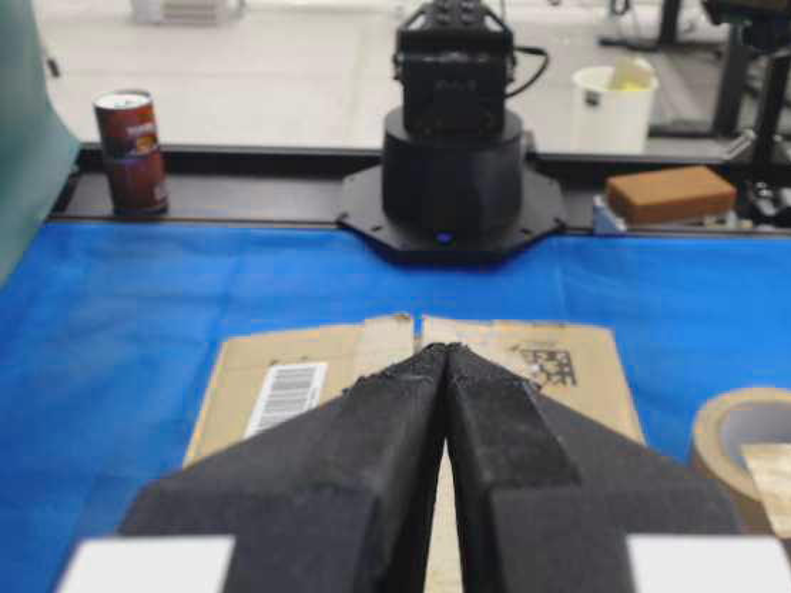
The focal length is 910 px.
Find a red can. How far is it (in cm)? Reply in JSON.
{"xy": [130, 150], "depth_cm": 84.5}
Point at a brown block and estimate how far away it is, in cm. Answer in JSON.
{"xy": [671, 194], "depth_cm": 83.2}
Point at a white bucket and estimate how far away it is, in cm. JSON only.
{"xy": [617, 107], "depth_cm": 279.6}
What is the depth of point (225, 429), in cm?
41.3
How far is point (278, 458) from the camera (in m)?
0.09
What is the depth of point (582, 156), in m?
0.94
